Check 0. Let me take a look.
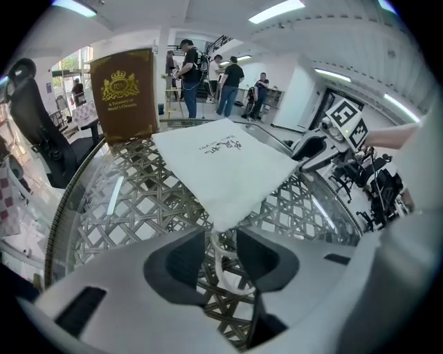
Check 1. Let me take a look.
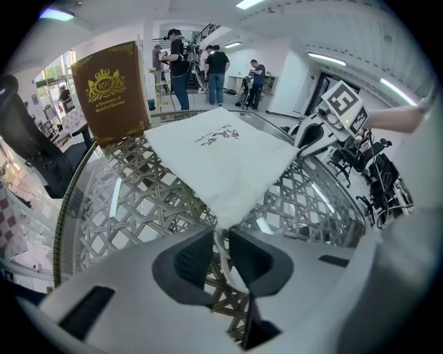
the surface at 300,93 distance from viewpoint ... 299 centimetres.
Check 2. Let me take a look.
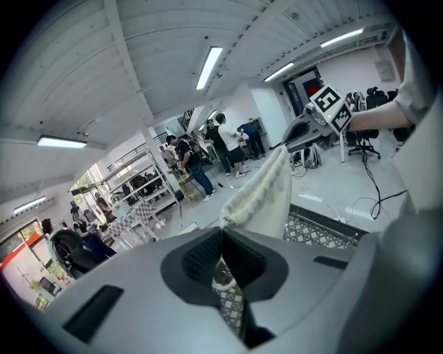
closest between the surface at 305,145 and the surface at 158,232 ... The surface at 305,145.
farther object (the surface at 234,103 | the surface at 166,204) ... The surface at 234,103.
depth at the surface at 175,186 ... 335 centimetres.
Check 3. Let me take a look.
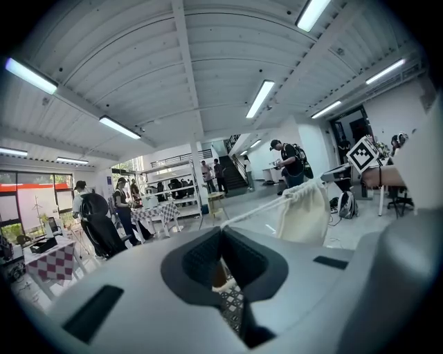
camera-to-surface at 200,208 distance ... 323 centimetres.
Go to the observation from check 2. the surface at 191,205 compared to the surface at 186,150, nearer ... The surface at 186,150.
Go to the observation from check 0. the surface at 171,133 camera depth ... 25 centimetres.
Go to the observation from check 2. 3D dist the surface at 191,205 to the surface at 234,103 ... 434 centimetres.
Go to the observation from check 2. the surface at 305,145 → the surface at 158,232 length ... 286 centimetres.
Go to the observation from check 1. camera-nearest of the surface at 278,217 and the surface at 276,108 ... The surface at 278,217.
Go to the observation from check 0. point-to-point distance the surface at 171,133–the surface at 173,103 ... 363 centimetres.
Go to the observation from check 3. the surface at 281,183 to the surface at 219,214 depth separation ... 101 centimetres.
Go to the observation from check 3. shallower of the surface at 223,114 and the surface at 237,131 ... The surface at 223,114.
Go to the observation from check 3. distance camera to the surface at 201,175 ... 369 centimetres.
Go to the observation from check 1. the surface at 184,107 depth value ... 204 centimetres.
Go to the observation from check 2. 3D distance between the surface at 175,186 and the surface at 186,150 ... 182 centimetres.
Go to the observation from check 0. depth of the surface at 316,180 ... 24 centimetres.
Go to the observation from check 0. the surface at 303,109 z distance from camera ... 327 centimetres.
